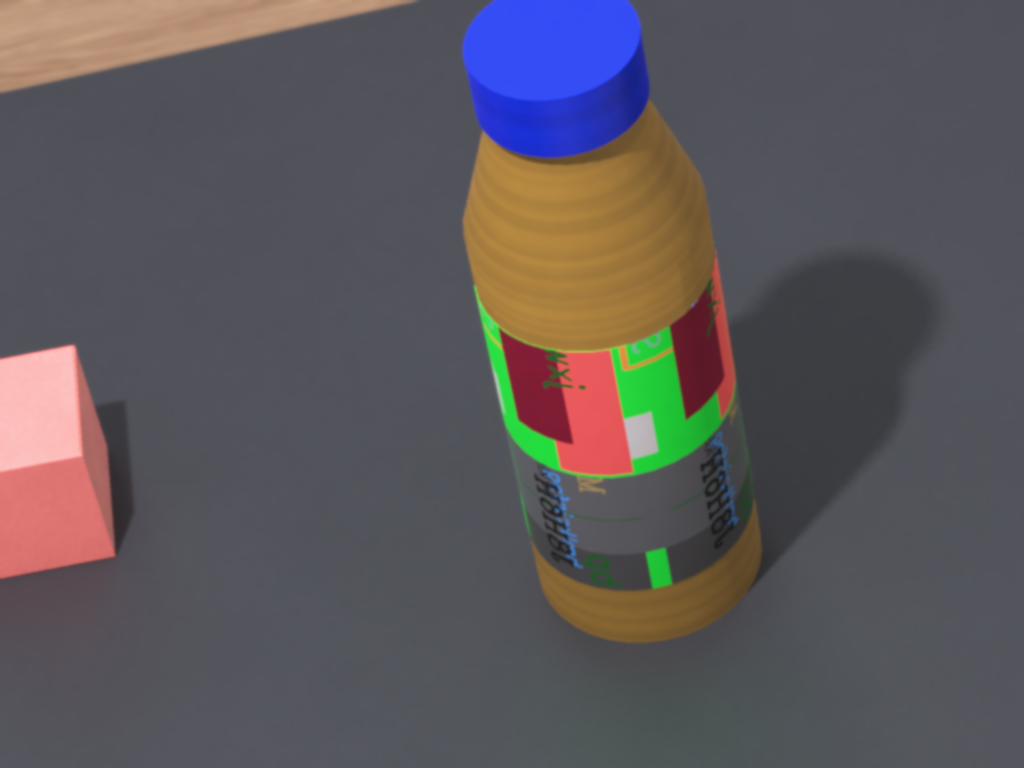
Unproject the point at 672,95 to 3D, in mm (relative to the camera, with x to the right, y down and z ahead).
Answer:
(34, -61, 888)

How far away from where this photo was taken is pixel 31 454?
800 millimetres

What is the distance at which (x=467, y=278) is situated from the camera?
2.818 ft

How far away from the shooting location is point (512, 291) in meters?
0.724

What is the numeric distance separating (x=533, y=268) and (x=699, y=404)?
0.048m

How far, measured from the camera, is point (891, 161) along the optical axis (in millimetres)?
864

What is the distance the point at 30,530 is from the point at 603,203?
0.159 meters

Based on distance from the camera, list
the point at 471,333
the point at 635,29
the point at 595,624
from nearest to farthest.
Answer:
the point at 635,29
the point at 595,624
the point at 471,333

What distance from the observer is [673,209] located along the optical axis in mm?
720

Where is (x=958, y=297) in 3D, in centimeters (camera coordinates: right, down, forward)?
(8.9, -1.7, 83.5)

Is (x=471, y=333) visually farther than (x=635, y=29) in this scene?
Yes

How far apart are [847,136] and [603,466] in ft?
0.485

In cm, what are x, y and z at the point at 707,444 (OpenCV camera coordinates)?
(3.5, 1.1, 75.6)

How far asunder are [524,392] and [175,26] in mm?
1278

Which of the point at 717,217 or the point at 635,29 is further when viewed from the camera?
the point at 717,217

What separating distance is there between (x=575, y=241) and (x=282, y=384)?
0.146m

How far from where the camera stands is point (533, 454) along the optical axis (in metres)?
0.757

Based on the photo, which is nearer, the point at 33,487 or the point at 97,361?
the point at 33,487

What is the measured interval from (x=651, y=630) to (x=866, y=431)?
64 mm

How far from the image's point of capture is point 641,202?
2.345 feet

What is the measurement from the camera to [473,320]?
850 millimetres

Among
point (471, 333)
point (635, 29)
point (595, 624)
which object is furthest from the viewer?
point (471, 333)

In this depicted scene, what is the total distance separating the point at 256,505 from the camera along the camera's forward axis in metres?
0.824
